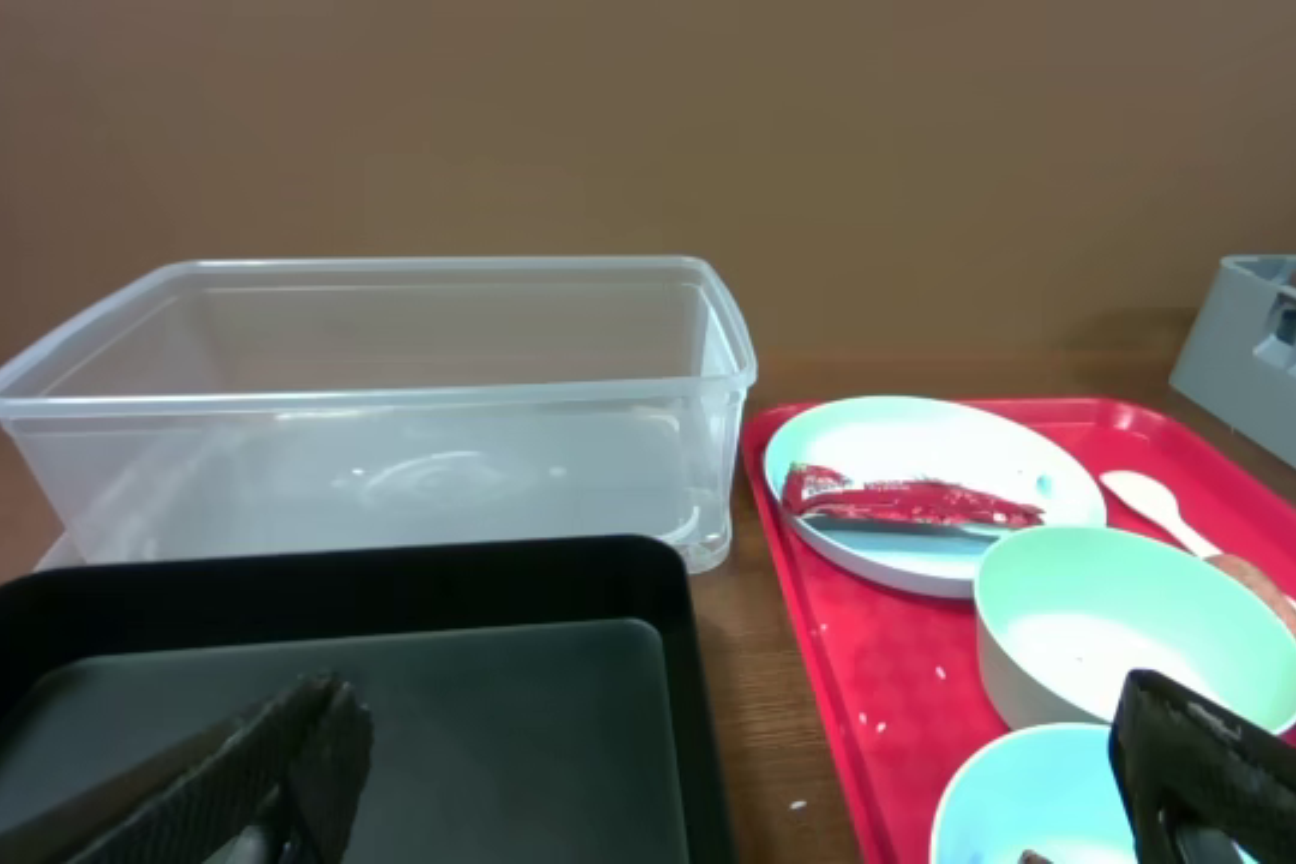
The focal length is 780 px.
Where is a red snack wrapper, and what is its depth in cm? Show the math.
Location: (822, 493)
Edges: (782, 487), (1040, 513)
Size in the image = sqrt((1040 - 782)^2 + (513 - 487)^2) = 259 px
True size: about 13.2 cm
Distance = focal length * true size / size in the image = 780 * 13.2 / 259 = 39.8 cm
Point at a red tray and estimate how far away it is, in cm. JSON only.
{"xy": [886, 639], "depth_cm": 35.0}
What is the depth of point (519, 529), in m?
0.36
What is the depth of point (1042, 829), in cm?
25.3
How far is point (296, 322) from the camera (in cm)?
46.0
